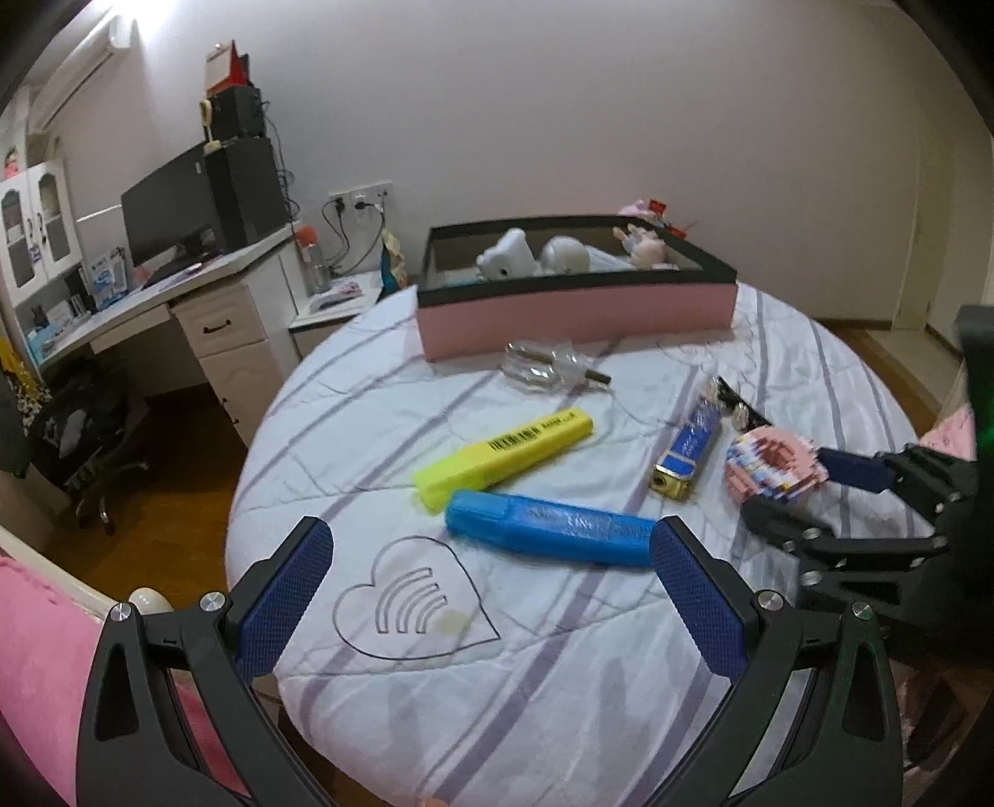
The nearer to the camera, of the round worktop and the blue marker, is the round worktop.
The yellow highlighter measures 1 in across.
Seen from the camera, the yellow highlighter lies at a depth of 7 in.
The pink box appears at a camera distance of 11 in.
